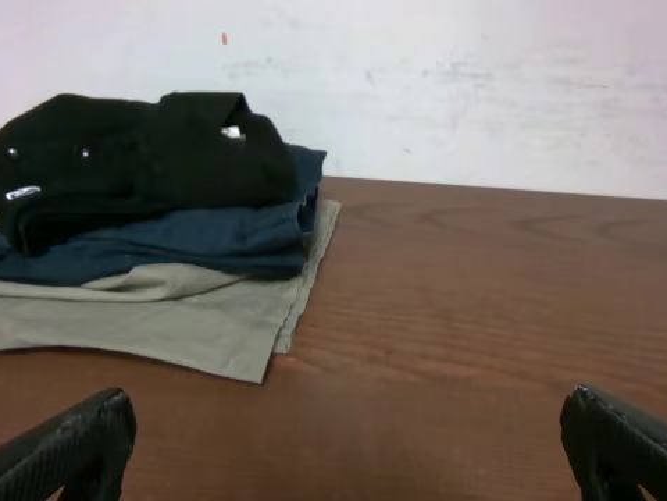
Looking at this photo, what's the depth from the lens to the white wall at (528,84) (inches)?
About 20.6 inches.
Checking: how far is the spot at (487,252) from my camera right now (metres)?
About 0.460 metres.
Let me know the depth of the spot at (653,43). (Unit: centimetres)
About 48.6 centimetres.
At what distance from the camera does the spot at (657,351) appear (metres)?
About 0.344 metres.
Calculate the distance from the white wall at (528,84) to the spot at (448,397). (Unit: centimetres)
About 40.0 centimetres.
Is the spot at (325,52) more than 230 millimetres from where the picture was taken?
Yes.
